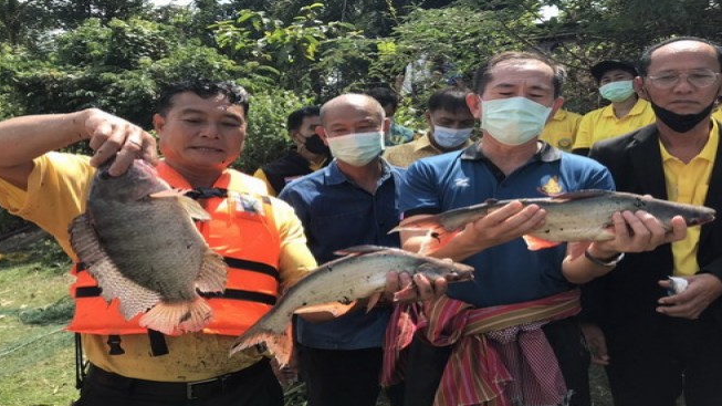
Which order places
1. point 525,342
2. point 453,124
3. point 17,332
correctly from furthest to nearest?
1. point 17,332
2. point 453,124
3. point 525,342

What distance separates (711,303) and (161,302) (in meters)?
2.51

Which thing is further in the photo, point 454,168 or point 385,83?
point 385,83

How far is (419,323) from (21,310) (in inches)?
338

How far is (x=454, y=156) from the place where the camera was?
2891 mm

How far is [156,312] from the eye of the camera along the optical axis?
2048 millimetres

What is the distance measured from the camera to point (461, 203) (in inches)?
108

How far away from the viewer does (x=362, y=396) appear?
3383 mm

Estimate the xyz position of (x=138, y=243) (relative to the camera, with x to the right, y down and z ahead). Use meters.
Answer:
(-0.73, 0.13, 2.01)

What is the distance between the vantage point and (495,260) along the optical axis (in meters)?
2.67

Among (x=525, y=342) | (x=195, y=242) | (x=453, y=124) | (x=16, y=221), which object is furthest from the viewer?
(x=16, y=221)

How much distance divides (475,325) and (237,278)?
1.04 meters

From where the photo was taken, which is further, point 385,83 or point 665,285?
point 385,83

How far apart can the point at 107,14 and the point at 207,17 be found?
853 cm

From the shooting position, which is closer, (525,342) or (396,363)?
(525,342)

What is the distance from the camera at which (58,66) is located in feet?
51.5

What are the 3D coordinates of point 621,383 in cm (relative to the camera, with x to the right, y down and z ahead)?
(137, 94, 318)

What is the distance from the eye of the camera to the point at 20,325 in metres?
8.53

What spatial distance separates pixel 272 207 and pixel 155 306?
2.93 feet

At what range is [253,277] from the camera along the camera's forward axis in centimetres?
263

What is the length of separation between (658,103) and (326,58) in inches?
314

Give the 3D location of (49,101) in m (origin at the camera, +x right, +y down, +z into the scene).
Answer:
(-7.66, -2.50, 15.27)

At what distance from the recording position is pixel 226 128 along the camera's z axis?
2.75 meters
